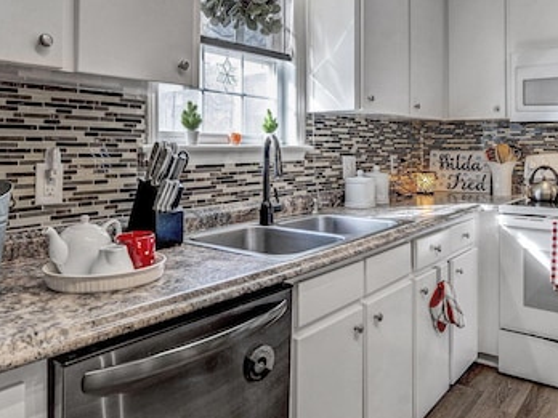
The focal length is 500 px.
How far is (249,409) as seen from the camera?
50.0 inches

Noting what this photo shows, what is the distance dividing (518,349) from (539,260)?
0.49 meters

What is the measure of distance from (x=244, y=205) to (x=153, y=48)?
881mm

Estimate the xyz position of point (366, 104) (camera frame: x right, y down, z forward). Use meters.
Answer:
(0.42, -0.50, 2.31)

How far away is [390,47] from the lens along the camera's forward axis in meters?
2.47

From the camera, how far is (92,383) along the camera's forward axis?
0.94 m

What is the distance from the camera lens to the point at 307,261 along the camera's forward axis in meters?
1.41

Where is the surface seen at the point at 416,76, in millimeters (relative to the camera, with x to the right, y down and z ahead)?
(784, -759, 2702)

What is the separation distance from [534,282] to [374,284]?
1.20 m

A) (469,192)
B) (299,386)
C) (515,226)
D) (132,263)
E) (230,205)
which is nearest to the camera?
(132,263)

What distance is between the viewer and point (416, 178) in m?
3.00

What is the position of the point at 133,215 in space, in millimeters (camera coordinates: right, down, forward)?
(-419, 12, 1527)

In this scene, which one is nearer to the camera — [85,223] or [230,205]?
[85,223]

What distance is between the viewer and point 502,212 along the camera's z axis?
2.54m

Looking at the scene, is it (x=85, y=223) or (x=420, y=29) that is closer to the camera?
(x=85, y=223)

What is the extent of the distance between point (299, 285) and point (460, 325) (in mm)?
1300

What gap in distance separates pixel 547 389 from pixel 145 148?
2.24m

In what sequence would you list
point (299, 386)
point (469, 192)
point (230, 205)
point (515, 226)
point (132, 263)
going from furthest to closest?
point (469, 192) → point (515, 226) → point (230, 205) → point (299, 386) → point (132, 263)

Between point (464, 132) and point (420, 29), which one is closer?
point (420, 29)

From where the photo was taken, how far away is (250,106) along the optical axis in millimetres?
2254

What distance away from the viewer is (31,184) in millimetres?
1451

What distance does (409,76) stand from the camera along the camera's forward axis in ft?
8.67

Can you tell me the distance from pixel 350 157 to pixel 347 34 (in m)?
0.70
